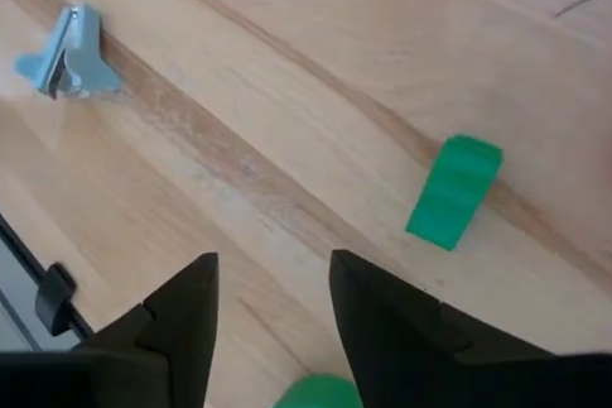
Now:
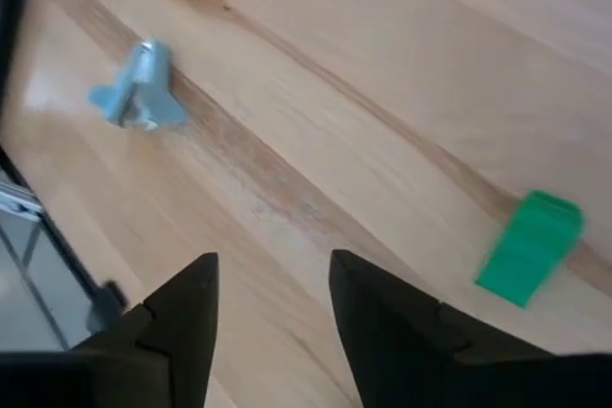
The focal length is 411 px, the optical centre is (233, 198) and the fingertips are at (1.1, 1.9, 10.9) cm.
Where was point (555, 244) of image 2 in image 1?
[477, 185]
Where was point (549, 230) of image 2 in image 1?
[469, 170]
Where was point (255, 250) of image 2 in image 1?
[199, 219]
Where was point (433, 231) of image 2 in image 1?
[366, 184]
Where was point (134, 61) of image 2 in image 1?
[63, 26]
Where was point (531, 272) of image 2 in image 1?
[457, 215]
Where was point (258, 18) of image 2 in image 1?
out of view
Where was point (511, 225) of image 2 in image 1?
[436, 170]
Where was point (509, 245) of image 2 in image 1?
[435, 190]
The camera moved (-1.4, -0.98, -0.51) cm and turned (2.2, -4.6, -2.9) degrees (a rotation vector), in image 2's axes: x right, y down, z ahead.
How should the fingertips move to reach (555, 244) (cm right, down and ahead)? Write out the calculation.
In image 1: (477, 185)
Lens distortion: small, but the point shifts too little to triangulate reliably
Estimated depth ≈ 12.7 cm
Right of the camera ≈ 10.1 cm
Down from the camera ≈ 1.4 cm
From the fingertips = (right, down, depth) − fingertips = (10.1, 1.4, 12.7) − (1.1, 1.9, 10.9) = (9.0, -0.5, 1.8) cm
Between the fingers? no
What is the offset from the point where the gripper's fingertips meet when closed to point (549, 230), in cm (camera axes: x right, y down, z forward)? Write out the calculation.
In image 1: (469, 170)
Lens distortion: small
Corrected for the turn = (469, 170) rotated by (-2.2, 4.6, 2.9) degrees = (516, 198)
Parallax in x = 516 − 549 = -33 px
Pixels from centre = 516 − 233 = 283 px
Depth = (focal length × move right − pixels from centre × move ahead) / parallax = (411 × (-1.4) − 283 × (-0.51)) / (-33) = (-575.4 − (-144.33)) / (-33) = -431.07 / (-33) = 13.1 cm
Right of the camera = (x − centre x) × depth / focal length = (549 − 233) × 13.1 / 411 = 10.1 cm
Down from the camera = (y − centre y) × depth / focal length = (230 − 198) × 13.1 / 411 = 1.0 cm
From the fingertips = (right, down, depth) − fingertips = (10.1, 1.0, 13.1) − (1.1, 1.9, 10.9) = (9.0, -0.9, 2.2) cm
Between the fingers? no
